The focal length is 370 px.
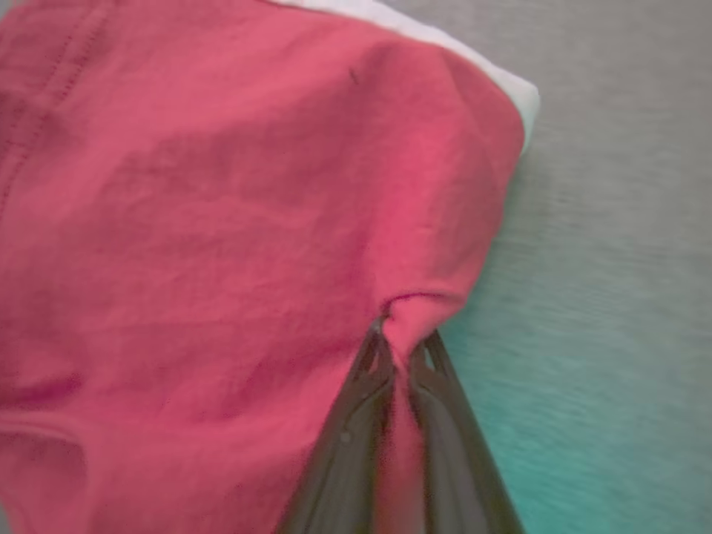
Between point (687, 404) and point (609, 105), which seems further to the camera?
point (609, 105)

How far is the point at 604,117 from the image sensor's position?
14.0 centimetres

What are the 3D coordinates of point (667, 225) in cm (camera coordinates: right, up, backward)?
(10.9, 1.5, -11.7)

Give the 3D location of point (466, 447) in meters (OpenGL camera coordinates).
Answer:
(0.019, -0.031, -0.059)

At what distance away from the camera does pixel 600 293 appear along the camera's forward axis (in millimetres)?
112

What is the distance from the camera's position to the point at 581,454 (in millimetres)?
97

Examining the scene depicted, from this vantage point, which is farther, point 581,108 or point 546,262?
point 581,108

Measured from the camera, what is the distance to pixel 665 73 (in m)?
0.145

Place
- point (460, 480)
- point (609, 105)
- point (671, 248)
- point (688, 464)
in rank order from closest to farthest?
1. point (460, 480)
2. point (688, 464)
3. point (671, 248)
4. point (609, 105)

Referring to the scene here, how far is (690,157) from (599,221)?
4.8 cm

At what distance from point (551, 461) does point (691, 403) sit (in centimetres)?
4.7

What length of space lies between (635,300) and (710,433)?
1.76 inches

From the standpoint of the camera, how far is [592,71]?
0.151 meters

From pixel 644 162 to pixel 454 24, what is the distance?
0.108 meters

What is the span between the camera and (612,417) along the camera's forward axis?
0.324 feet

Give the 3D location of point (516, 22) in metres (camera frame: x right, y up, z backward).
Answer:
(0.076, 0.116, -0.172)

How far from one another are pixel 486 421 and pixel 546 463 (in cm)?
2.1

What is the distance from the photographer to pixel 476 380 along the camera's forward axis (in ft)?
0.362

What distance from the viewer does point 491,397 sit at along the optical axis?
4.25 inches

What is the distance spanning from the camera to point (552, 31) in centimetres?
16.5

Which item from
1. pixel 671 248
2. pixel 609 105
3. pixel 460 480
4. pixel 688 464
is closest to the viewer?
pixel 460 480

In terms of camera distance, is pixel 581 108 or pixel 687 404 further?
pixel 581 108
